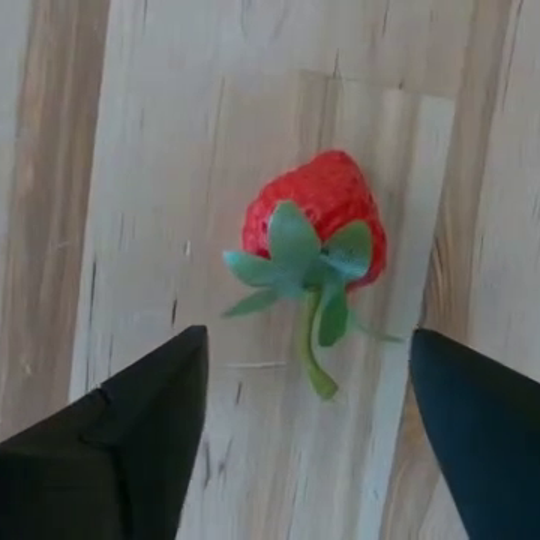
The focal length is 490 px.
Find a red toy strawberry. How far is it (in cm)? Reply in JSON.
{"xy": [311, 255], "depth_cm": 9.4}
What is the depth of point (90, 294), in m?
0.118
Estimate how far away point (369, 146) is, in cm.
12.2
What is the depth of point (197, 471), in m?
0.127
